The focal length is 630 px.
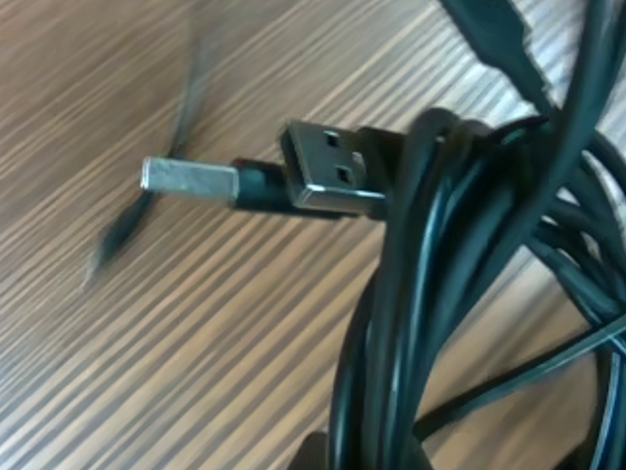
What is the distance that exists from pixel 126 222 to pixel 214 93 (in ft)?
0.190

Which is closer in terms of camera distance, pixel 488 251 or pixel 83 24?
pixel 488 251

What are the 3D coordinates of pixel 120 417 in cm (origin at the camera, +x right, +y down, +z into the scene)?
(-6.5, 6.2, 21.8)

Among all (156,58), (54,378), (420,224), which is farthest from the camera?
(156,58)

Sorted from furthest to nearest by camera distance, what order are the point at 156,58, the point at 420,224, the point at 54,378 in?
the point at 156,58, the point at 54,378, the point at 420,224

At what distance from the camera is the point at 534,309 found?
24.9cm

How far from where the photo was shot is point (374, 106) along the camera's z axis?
249 millimetres

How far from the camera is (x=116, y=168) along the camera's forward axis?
0.753ft

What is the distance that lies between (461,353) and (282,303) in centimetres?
7.3

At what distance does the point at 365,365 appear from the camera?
0.088 meters

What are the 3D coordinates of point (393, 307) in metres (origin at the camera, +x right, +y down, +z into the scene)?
(0.011, 0.010, 0.084)

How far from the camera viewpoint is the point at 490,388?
24.0 centimetres

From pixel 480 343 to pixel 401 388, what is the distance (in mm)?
172

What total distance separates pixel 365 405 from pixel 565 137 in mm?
50

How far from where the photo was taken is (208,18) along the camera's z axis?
0.243 meters

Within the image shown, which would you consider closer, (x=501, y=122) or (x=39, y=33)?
(x=39, y=33)

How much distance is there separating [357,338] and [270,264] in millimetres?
146

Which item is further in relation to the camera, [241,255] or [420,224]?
[241,255]

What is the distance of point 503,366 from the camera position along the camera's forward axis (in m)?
0.244

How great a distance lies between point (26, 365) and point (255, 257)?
3.32 inches

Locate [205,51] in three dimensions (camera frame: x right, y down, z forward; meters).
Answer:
(-0.040, -0.069, 0.241)

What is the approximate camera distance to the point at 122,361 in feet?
0.724

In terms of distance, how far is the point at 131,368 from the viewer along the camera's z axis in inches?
8.70
